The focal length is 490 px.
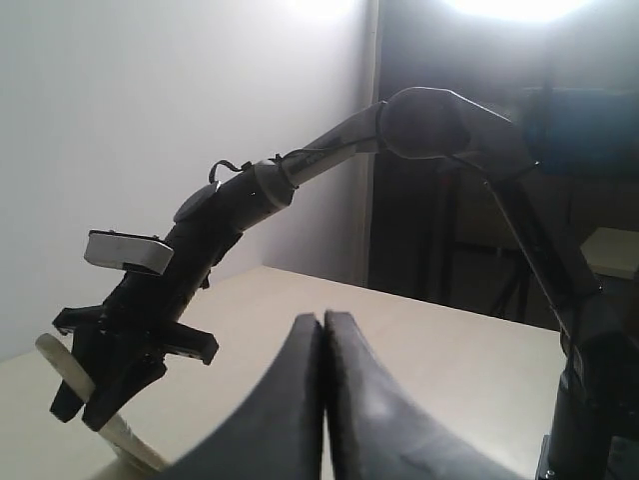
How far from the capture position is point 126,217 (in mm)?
861

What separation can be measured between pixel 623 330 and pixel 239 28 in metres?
0.876

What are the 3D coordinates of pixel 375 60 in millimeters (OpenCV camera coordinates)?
(167, -452, 1420)

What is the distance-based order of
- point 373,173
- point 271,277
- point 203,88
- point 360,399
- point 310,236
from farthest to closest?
point 373,173, point 310,236, point 271,277, point 203,88, point 360,399

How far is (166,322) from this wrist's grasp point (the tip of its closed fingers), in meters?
0.369

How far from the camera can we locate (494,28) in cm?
152.6

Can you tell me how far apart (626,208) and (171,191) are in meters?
1.604

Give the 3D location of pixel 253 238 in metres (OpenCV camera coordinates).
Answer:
(-0.153, 0.049, 1.162)

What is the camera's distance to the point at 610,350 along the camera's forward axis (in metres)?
0.414

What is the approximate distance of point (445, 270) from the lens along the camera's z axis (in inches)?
88.20

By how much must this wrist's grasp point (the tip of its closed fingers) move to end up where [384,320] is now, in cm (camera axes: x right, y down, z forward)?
(12.1, 15.6, 78.0)

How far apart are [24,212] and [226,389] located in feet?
1.273

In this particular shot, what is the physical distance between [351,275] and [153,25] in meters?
0.998

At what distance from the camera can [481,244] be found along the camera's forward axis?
2.162 meters

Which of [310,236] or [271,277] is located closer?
[271,277]

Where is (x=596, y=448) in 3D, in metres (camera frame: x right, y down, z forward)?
(0.242, 0.200, 0.430)

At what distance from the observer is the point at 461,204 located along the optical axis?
2.126m

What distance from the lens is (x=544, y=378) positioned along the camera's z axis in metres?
0.708

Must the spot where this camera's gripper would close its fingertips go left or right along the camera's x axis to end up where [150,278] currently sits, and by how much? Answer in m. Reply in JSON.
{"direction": "left", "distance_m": 0.155}

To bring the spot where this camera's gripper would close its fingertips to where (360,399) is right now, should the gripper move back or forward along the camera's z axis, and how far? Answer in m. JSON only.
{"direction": "back", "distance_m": 0.041}

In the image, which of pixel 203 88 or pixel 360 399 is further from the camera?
pixel 203 88

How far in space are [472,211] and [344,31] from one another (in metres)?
1.098

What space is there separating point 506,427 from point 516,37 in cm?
130.2

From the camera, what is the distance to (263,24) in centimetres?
107.1

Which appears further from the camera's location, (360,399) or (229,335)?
(229,335)

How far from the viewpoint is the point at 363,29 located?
1418 millimetres

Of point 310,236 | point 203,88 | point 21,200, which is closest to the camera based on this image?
point 21,200
